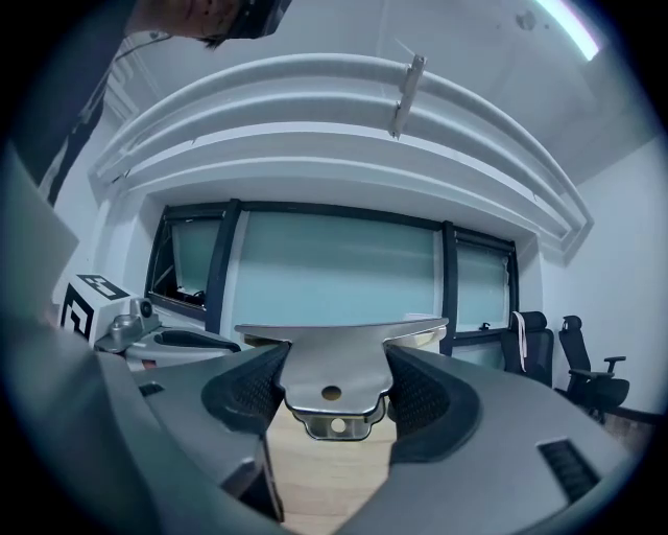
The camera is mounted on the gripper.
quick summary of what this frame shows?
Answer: A fisheye view past gripper jaws with a metal bracket between them, in a white room with frosted windows, pipes overhead and office chairs to the right.
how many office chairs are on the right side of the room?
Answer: two
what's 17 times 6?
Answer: 102
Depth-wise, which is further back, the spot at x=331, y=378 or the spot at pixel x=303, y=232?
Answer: Ranking the spot at x=331, y=378 and the spot at pixel x=303, y=232 by depth, the farther comes out as the spot at pixel x=303, y=232.
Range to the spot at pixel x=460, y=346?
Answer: From the viewpoint of this photo, the spot at pixel x=460, y=346 is 102.5 cm away.
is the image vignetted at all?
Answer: Yes, the corners go dark around the round fisheye view.
